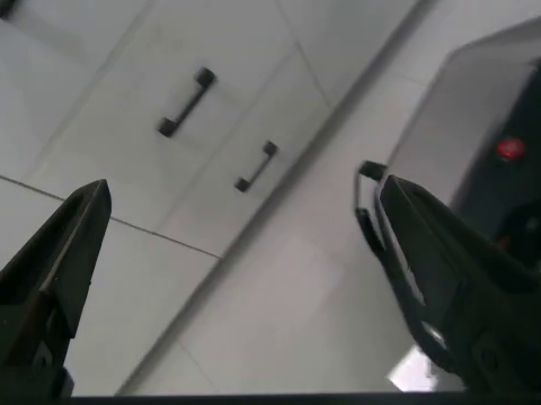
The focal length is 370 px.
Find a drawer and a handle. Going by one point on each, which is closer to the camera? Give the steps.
Drawer: pixel (215, 208), depth ≈ 63.5 cm
Handle: pixel (205, 78), depth ≈ 47.3 cm
Depths: 47.3 < 63.5
Closer: handle
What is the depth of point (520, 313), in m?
0.073
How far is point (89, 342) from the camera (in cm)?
61.5
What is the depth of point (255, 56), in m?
0.514
